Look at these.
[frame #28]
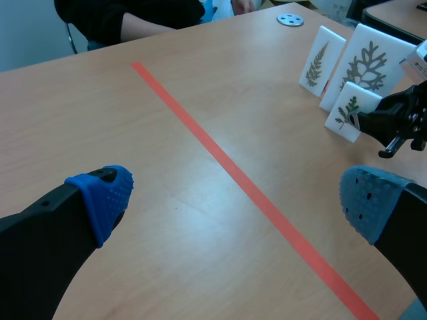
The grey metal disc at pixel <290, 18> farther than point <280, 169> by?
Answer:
approx. 35.1 cm
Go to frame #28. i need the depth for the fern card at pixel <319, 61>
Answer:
approx. 48.2 cm
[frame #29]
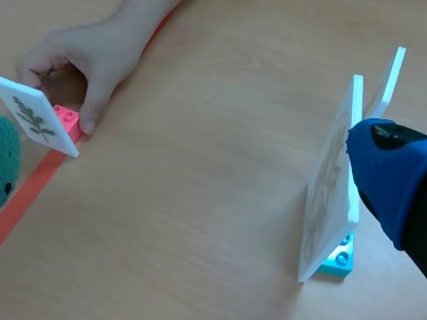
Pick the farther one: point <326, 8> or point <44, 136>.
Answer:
point <326, 8>
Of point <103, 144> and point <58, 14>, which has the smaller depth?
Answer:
point <103, 144>
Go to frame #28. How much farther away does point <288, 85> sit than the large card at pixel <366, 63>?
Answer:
approx. 13.3 cm
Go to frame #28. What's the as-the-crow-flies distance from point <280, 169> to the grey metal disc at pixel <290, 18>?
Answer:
approx. 56.3 cm
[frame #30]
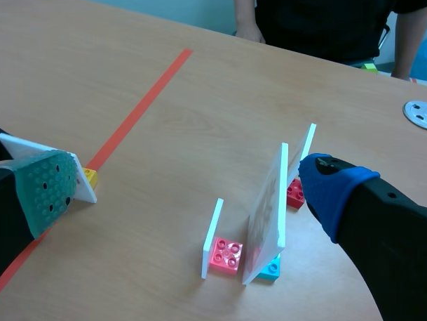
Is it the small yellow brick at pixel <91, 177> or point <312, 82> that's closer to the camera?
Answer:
the small yellow brick at pixel <91, 177>
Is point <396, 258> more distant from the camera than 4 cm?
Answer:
yes
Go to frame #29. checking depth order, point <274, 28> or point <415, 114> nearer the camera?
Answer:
point <415, 114>
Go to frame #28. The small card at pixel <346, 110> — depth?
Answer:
approx. 41.3 cm
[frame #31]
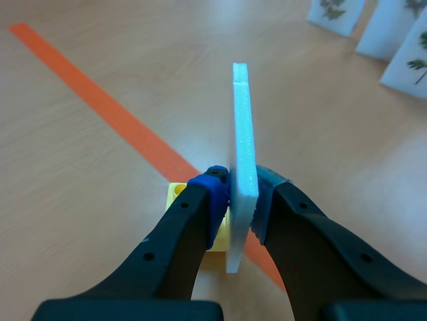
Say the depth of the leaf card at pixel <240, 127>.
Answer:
approx. 7.5 cm
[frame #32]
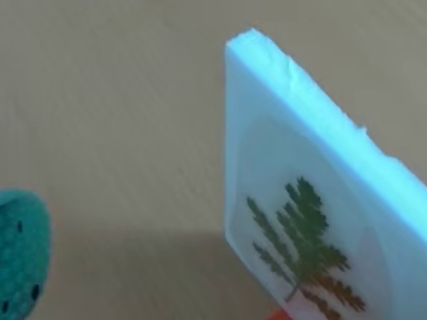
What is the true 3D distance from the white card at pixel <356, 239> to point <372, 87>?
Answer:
approx. 11.8 cm
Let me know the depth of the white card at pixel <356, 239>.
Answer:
approx. 8.6 cm
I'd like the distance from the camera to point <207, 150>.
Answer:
approx. 18.3 cm
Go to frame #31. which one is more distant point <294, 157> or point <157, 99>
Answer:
point <157, 99>
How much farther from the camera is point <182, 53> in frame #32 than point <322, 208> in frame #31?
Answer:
4.0 cm
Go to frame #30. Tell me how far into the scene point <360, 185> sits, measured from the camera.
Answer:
approx. 8.6 cm
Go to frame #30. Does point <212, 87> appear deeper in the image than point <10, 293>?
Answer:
yes
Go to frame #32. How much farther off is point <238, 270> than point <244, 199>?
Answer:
approx. 4.3 cm
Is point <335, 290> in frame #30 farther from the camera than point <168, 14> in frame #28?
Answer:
no
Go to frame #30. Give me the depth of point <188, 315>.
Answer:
approx. 29.2 cm
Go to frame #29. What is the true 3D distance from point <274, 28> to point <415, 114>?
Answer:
approx. 18.8 cm
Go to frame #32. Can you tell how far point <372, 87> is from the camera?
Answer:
approx. 19.2 cm
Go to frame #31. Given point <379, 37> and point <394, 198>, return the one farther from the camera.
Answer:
point <379, 37>
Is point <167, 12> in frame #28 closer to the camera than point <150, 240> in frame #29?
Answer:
no
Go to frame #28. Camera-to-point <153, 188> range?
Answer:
approx. 35.6 cm
